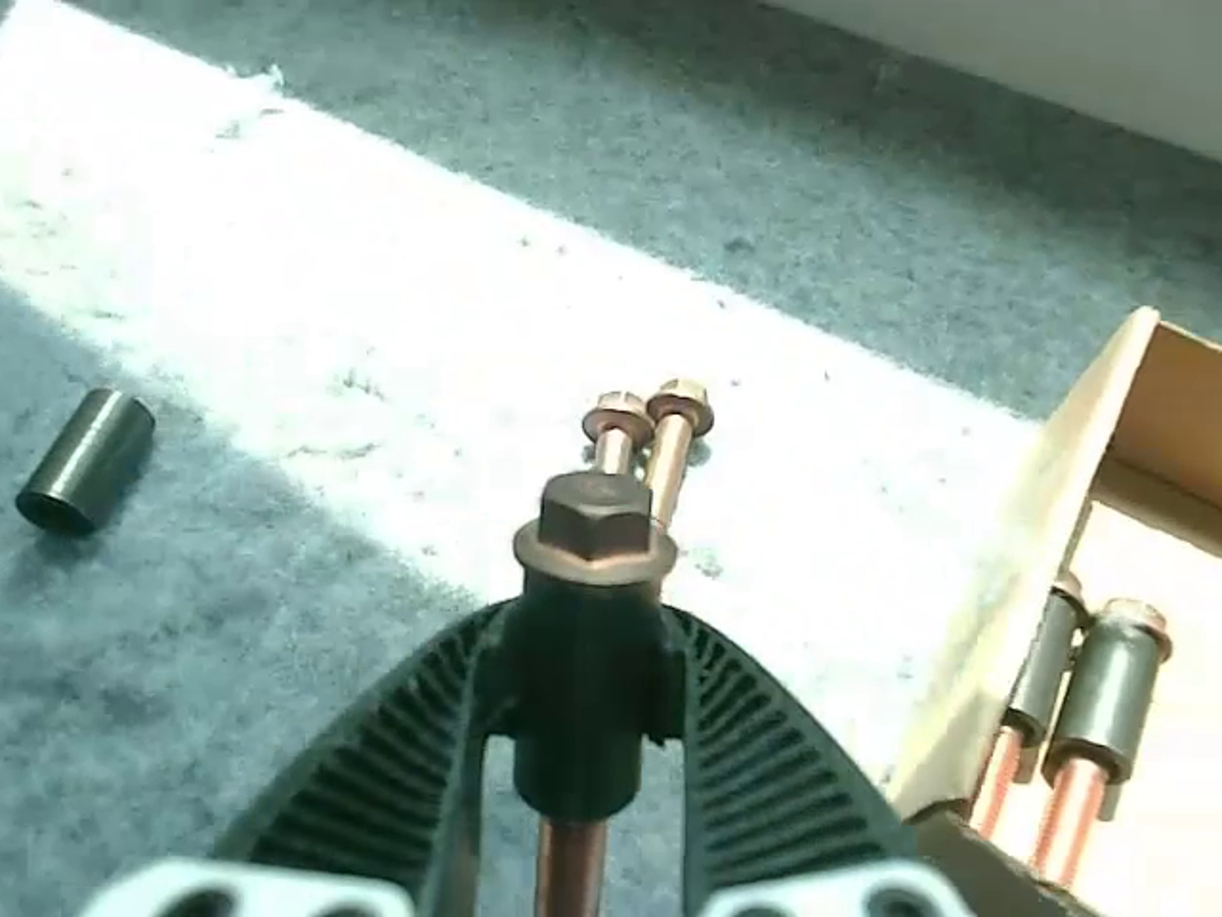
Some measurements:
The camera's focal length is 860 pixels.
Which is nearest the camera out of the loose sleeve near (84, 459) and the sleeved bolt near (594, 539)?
It's the sleeved bolt.

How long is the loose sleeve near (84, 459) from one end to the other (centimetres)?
My estimate is 3.8 cm.

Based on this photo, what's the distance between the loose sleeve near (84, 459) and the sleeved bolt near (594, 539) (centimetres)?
I'd say 16.6 cm.

